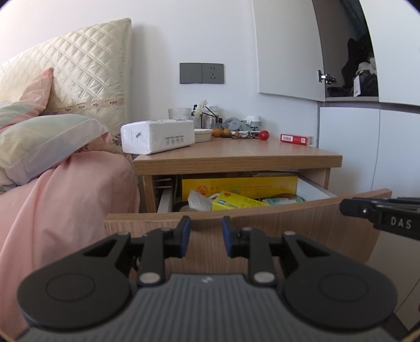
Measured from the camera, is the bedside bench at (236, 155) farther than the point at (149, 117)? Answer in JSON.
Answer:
{"answer": false}
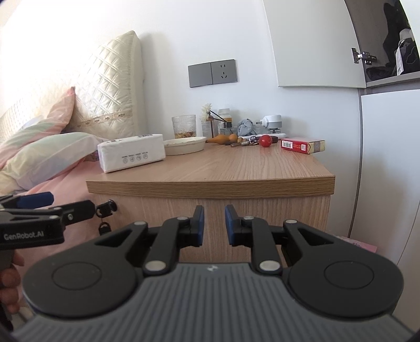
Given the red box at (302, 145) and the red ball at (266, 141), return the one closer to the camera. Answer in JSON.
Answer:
{"answer": "red box"}
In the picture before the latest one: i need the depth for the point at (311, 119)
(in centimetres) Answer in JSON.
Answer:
{"answer_cm": 78.8}
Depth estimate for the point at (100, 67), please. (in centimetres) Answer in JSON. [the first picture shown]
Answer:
{"answer_cm": 48.7}
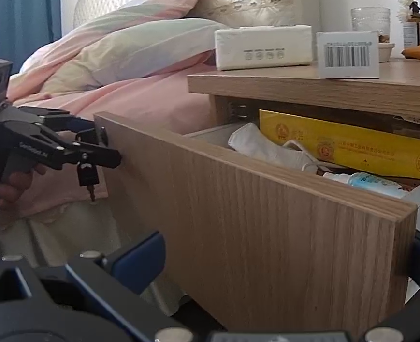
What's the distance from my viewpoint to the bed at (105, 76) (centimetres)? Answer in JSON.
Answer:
{"answer_cm": 62.8}
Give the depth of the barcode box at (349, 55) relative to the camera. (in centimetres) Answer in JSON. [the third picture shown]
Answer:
{"answer_cm": 26.2}
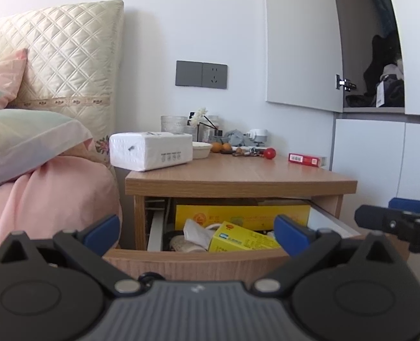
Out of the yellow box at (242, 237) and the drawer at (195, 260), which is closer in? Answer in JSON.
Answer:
{"answer": "drawer"}
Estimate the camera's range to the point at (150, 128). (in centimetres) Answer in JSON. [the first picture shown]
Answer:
{"answer_cm": 31.2}
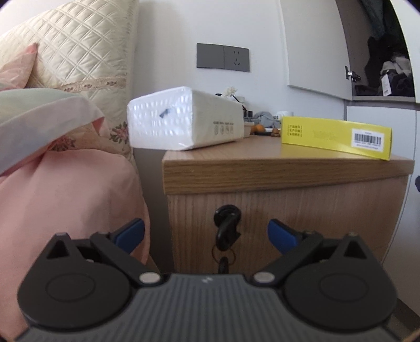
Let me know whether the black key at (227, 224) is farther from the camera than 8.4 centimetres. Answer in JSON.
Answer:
{"answer": true}
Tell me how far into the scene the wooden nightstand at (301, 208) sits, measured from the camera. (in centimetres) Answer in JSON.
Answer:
{"answer_cm": 16.8}
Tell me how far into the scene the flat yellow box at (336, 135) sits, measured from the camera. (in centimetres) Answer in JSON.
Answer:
{"answer_cm": 20.2}
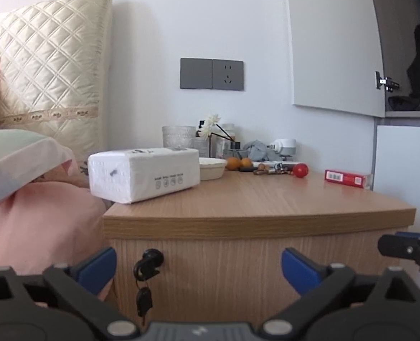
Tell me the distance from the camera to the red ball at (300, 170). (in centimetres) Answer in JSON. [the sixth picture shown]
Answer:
{"answer_cm": 50.2}
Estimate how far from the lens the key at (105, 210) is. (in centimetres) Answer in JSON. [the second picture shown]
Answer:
{"answer_cm": 29.3}
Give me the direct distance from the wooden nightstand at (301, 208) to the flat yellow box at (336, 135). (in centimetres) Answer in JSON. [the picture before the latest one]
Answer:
{"answer_cm": 11.3}
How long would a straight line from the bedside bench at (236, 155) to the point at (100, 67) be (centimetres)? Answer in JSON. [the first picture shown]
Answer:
{"answer_cm": 53.2}
